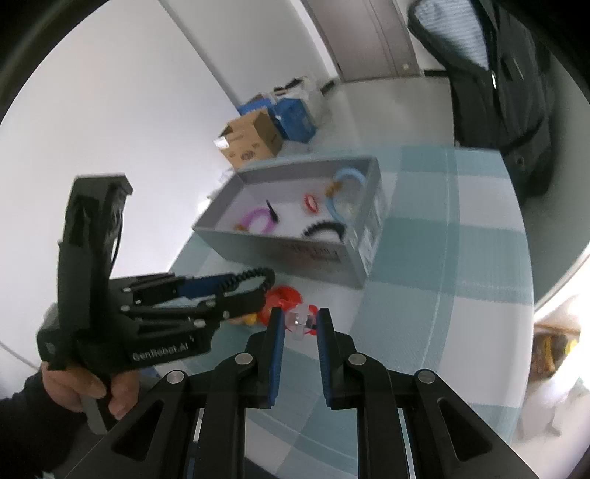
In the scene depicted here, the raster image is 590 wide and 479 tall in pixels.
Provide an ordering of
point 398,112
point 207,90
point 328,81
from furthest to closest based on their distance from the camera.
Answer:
1. point 328,81
2. point 398,112
3. point 207,90

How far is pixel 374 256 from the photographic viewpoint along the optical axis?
193mm

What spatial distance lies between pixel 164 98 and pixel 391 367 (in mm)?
1253

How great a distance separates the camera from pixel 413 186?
219mm

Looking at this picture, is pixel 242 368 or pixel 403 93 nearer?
pixel 242 368

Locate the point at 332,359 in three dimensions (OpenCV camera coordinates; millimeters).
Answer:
(12, 39, 79)

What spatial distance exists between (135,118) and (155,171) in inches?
11.39

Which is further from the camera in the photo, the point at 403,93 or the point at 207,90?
the point at 403,93

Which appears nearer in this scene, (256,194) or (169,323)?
(169,323)

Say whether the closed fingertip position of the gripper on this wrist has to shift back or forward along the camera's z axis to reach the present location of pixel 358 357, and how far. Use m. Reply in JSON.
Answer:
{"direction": "back", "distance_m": 0.051}

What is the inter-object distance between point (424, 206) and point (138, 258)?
3.613ft

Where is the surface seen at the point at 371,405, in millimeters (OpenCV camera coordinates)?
(20, 43, 53)

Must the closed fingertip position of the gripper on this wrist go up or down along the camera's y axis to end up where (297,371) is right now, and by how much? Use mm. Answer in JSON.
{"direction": "down", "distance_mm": 54}

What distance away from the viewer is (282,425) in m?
0.14

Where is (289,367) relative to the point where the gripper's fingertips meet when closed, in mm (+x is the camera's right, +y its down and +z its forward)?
(-10, 52, 37)

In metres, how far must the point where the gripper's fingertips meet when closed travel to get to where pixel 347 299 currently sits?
0.06

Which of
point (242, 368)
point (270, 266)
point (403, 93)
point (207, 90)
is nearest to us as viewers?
point (242, 368)

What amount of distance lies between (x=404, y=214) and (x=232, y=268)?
19.9 cm

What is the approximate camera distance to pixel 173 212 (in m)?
0.97

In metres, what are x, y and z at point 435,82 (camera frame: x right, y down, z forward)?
(1.153, -1.482, 1.255)

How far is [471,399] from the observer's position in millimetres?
94

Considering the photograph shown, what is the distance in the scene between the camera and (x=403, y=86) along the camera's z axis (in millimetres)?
1364

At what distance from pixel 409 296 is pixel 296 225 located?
0.15 m

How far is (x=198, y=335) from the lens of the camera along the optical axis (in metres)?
0.11

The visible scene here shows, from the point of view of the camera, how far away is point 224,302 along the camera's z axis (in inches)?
5.79

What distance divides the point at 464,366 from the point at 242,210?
11.54 inches

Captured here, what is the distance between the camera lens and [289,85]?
1.14 metres
